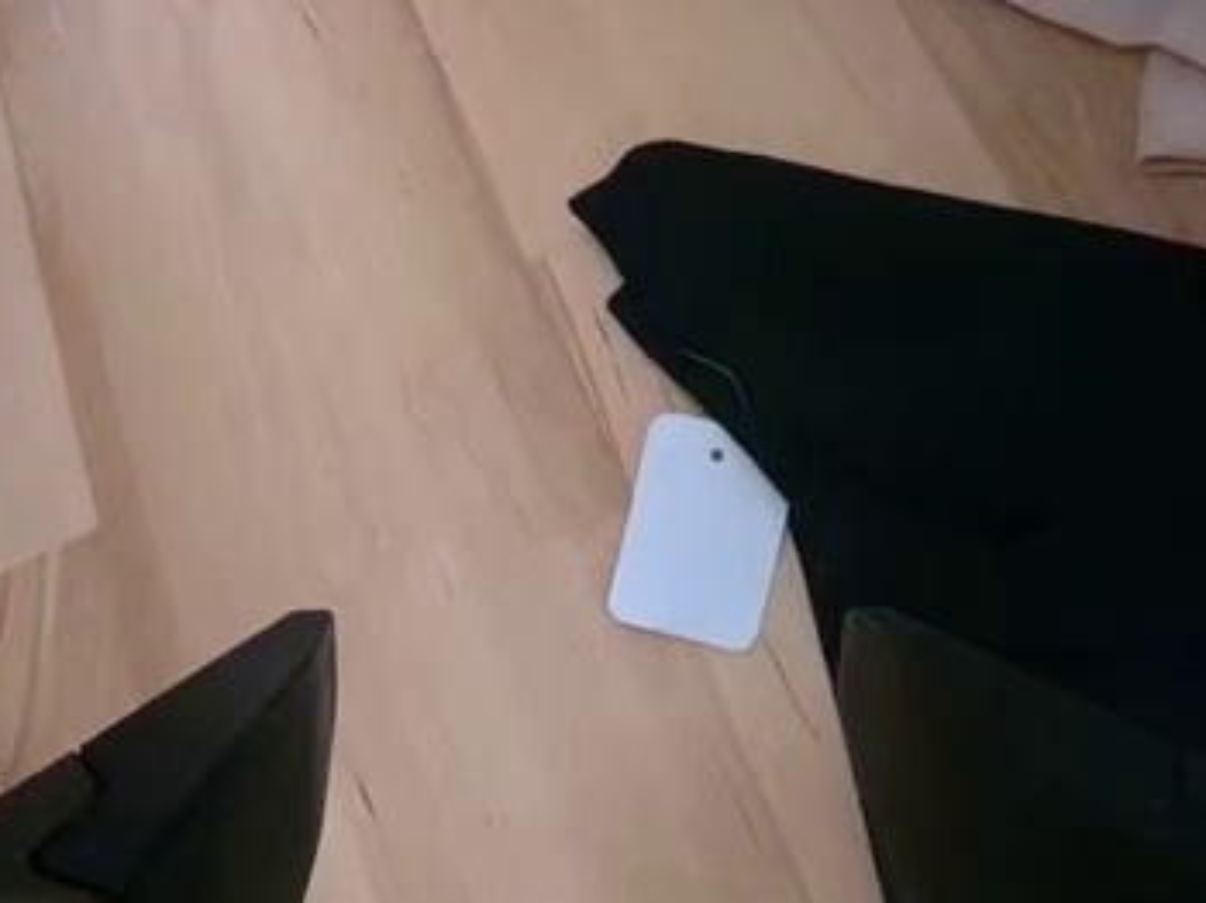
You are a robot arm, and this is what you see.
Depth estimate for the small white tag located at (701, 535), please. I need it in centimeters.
26.3 cm
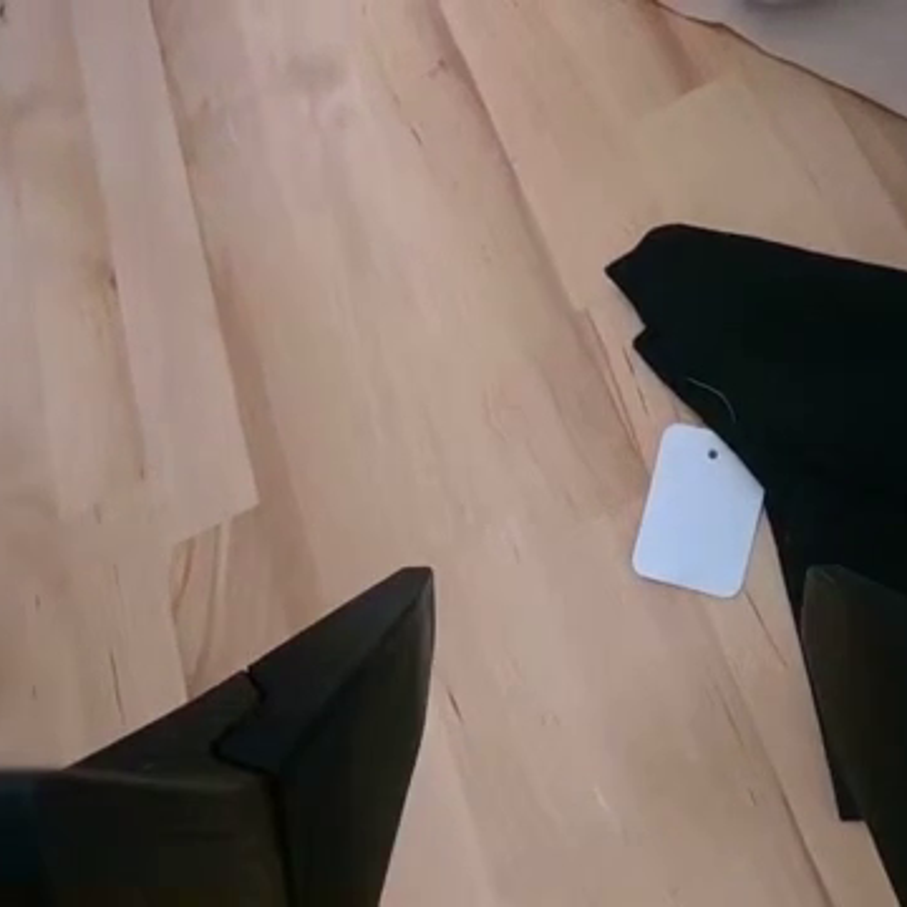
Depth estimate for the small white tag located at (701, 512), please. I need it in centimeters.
26.3 cm
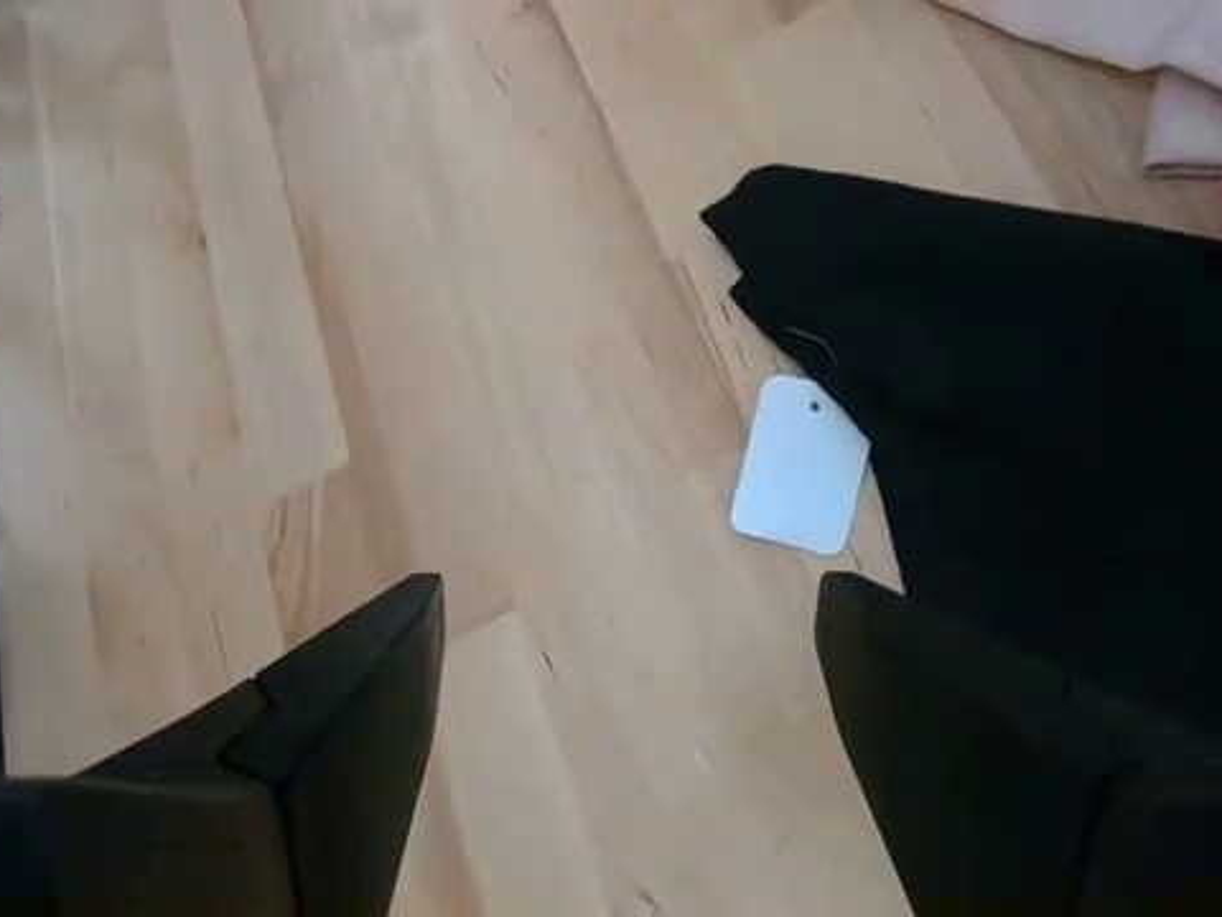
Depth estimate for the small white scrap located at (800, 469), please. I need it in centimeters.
25.5 cm
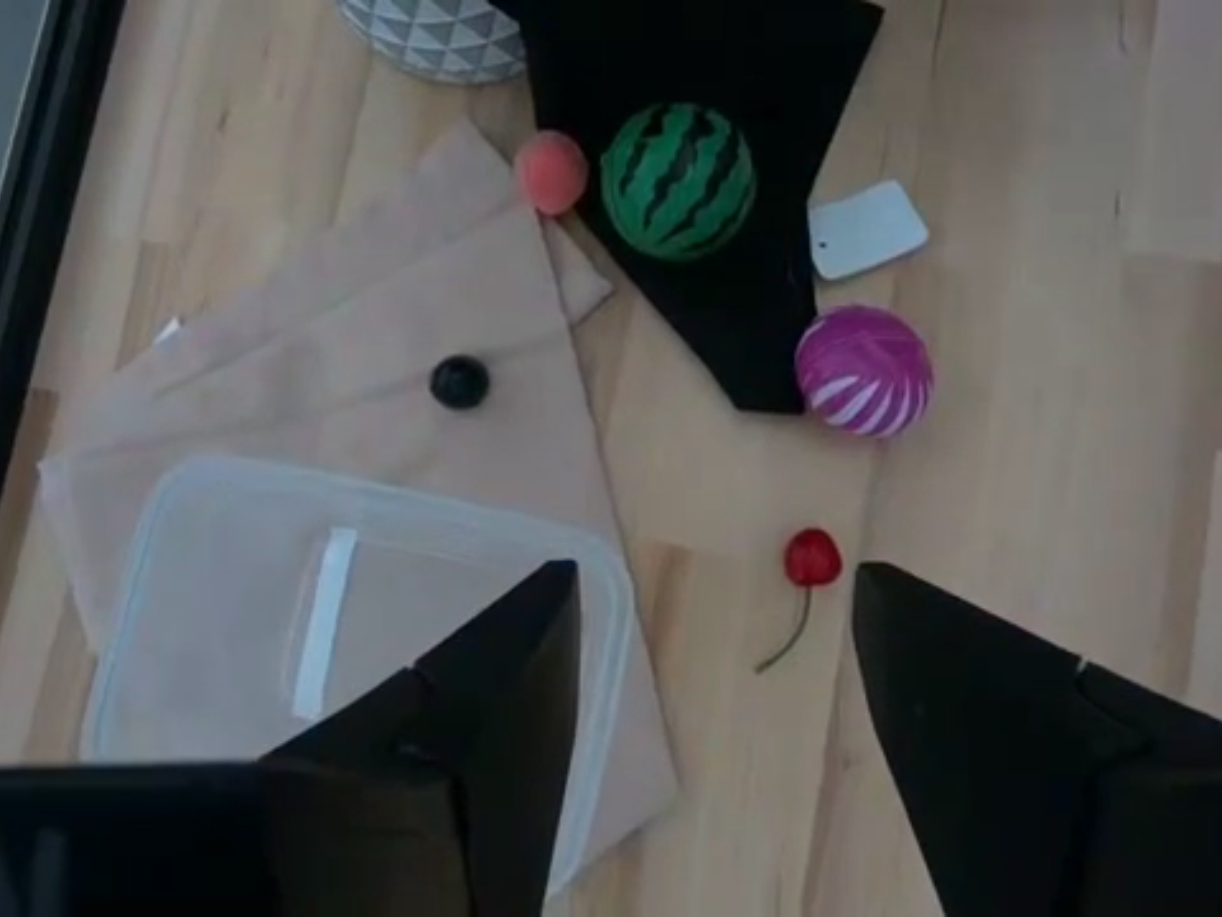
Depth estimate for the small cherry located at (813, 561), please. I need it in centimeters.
33.2 cm
